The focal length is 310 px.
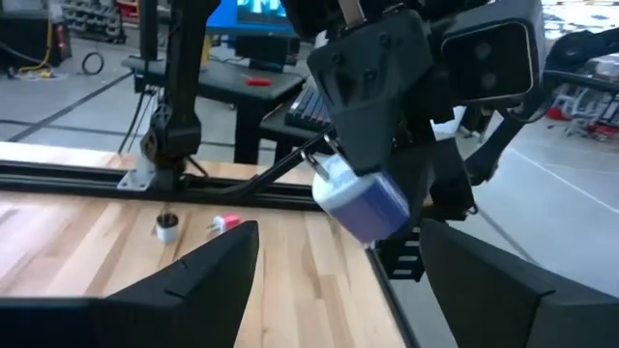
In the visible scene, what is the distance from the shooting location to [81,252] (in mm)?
439

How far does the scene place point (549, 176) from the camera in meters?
3.603

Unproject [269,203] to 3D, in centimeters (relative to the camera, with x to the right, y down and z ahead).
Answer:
(-8.4, 5.2, 61.6)

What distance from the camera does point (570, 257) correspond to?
2214mm

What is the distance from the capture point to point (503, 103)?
182 millimetres

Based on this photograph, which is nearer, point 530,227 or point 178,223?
point 178,223

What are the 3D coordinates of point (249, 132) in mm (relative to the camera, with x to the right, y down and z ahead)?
(-181, -126, 898)

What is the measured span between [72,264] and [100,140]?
254.1 centimetres

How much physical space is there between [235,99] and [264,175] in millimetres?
342

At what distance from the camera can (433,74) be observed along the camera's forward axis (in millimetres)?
185

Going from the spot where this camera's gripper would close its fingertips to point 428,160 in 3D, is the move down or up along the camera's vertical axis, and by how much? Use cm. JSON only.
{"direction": "up", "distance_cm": 2.8}

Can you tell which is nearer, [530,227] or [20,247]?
[20,247]

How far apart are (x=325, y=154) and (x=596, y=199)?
12.964ft

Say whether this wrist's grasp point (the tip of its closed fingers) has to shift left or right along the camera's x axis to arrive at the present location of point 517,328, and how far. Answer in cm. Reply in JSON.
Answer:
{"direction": "right", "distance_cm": 3.1}

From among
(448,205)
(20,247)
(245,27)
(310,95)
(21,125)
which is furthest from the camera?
(21,125)

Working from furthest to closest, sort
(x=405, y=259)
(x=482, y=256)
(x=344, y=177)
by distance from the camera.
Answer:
(x=405, y=259) > (x=344, y=177) > (x=482, y=256)

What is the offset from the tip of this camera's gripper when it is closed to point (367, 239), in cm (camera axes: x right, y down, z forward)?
(1.4, 0.9, 3.1)

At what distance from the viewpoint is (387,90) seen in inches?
5.36

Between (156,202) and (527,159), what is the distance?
460.0 centimetres

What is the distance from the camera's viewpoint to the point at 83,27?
15.842 feet

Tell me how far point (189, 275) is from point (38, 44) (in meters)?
4.826

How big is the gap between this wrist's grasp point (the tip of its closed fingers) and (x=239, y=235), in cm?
3.6

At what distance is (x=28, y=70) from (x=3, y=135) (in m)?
1.721

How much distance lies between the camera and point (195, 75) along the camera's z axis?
0.491 metres

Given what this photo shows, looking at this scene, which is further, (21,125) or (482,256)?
(21,125)

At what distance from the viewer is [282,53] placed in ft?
3.569

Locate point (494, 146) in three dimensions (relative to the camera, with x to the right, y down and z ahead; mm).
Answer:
(380, -64, 649)
